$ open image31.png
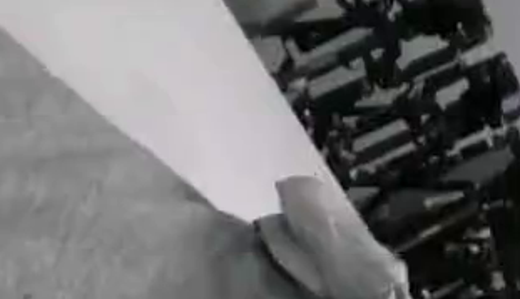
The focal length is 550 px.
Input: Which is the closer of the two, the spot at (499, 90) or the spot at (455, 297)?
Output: the spot at (499, 90)
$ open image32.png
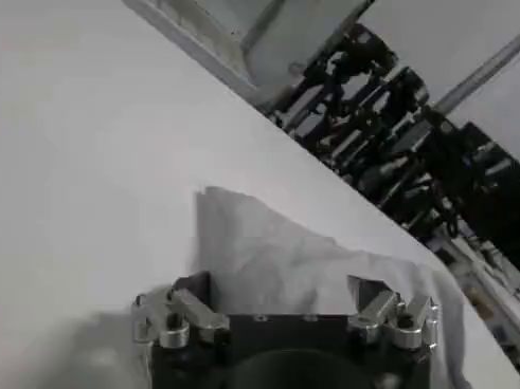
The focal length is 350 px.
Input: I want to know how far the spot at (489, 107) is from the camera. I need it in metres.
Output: approximately 1.95 meters
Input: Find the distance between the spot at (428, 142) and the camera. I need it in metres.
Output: approximately 1.41 meters
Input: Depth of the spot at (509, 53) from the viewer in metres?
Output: approximately 1.75 meters
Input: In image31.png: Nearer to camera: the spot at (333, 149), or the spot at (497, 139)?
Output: the spot at (333, 149)
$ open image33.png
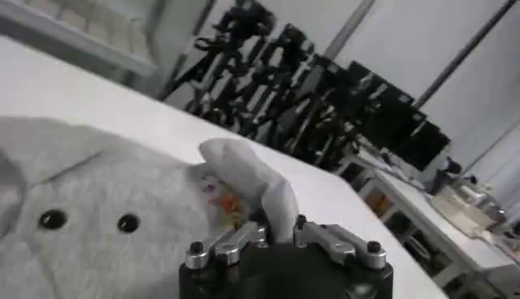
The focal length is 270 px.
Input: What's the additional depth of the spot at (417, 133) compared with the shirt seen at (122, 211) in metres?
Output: approximately 1.60 meters
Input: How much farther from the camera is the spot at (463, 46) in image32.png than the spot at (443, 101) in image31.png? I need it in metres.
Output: 0.43 meters
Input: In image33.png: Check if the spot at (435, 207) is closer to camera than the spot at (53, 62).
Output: nope
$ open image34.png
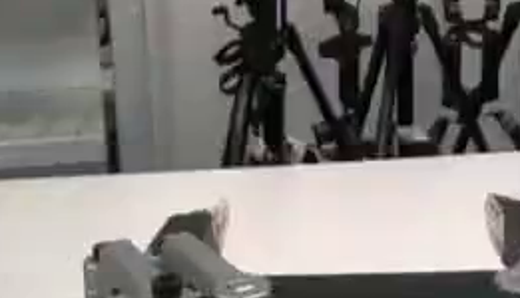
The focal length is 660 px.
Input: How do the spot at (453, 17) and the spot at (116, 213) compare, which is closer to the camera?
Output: the spot at (116, 213)
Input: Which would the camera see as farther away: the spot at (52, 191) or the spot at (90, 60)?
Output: the spot at (90, 60)
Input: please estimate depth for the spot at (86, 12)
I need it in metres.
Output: approximately 1.38 meters
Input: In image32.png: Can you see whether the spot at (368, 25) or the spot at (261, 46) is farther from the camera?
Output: the spot at (368, 25)
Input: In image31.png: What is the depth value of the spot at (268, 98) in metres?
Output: approximately 0.53 meters
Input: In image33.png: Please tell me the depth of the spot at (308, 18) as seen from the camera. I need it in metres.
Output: approximately 1.58 meters
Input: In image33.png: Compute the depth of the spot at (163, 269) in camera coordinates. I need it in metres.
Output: approximately 0.21 meters
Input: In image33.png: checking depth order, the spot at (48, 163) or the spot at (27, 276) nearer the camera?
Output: the spot at (27, 276)
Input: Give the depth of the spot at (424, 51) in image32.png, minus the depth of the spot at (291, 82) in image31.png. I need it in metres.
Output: 0.58 meters
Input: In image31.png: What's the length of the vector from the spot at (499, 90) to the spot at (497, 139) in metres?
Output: approximately 0.34 meters
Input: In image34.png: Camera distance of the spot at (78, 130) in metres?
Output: approximately 1.13 meters
